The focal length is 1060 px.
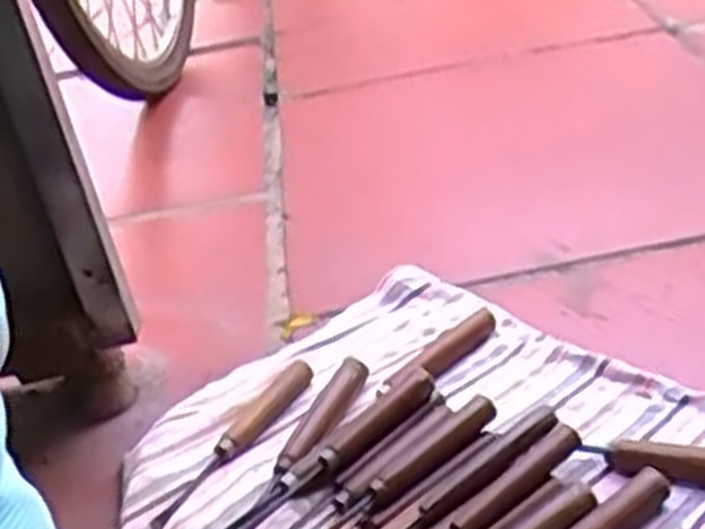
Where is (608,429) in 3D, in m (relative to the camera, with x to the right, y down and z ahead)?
(0.186, 0.120, 0.758)

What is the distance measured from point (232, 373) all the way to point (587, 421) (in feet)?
1.009

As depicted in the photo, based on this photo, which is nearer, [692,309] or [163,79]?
[692,309]

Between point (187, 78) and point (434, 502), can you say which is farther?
point (187, 78)

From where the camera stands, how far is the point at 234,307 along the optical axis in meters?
1.037

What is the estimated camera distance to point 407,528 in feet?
2.169

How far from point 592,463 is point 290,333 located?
345mm

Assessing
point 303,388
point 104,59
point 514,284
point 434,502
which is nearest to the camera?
point 434,502

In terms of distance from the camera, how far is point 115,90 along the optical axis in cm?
147.9

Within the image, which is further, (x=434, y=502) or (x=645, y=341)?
(x=645, y=341)

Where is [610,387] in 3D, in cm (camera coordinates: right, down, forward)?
(19.2, 9.1, 77.4)

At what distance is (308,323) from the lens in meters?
0.964

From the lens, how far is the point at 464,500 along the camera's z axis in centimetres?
67.4

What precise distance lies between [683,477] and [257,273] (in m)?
0.543

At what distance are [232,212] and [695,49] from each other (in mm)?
741

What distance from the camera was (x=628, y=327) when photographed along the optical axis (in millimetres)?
876

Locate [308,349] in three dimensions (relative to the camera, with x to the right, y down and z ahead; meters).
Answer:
(-0.037, 0.073, 0.905)

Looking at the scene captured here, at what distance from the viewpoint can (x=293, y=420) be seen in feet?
2.725

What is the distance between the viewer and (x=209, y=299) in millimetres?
1064

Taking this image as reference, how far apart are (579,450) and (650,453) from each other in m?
0.048

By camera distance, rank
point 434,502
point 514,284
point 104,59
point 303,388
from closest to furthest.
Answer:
point 434,502, point 303,388, point 514,284, point 104,59

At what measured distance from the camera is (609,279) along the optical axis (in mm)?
940

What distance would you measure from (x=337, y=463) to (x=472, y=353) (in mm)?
169
